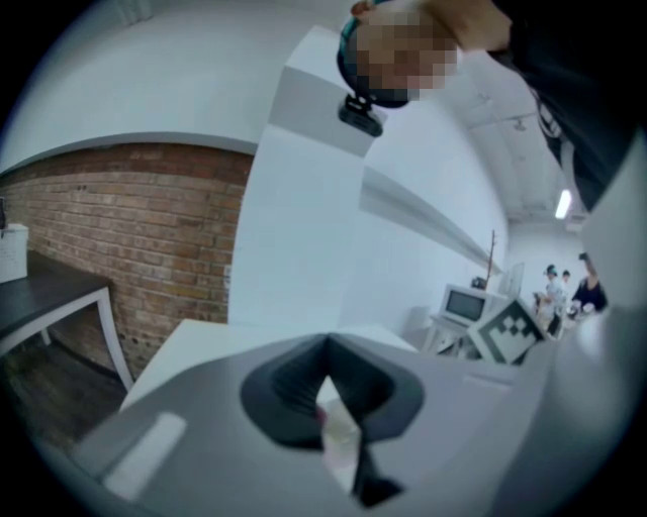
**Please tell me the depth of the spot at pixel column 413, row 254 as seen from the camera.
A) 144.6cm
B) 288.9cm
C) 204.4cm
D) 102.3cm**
D

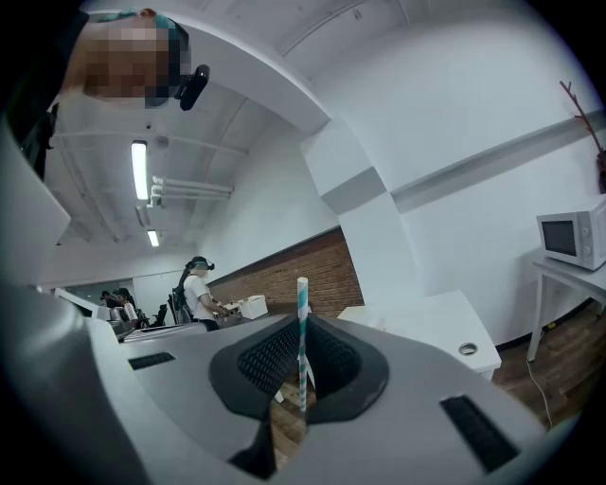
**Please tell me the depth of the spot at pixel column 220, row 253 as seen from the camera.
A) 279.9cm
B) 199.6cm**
A

